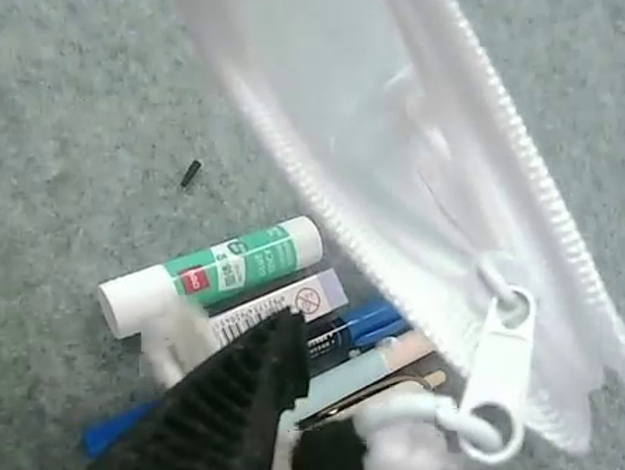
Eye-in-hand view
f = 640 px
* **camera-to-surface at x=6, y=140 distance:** 9 inches
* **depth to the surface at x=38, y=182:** 9 inches
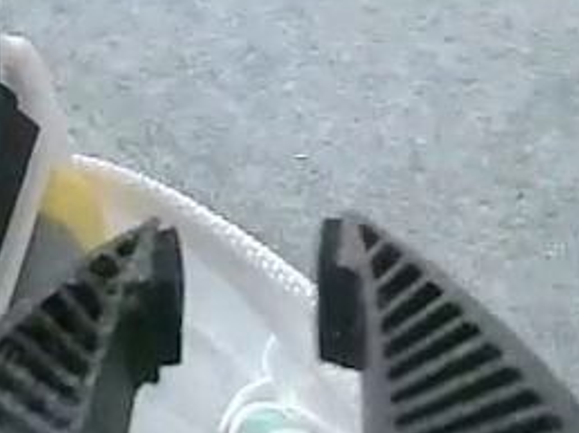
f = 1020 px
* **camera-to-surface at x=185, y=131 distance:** 18 inches
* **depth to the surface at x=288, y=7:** 21 inches
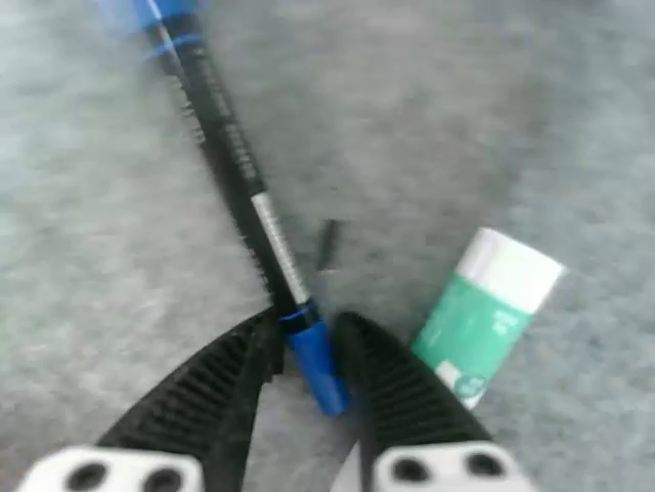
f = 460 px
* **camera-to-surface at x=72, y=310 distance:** 5 inches
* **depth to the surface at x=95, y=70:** 4 inches
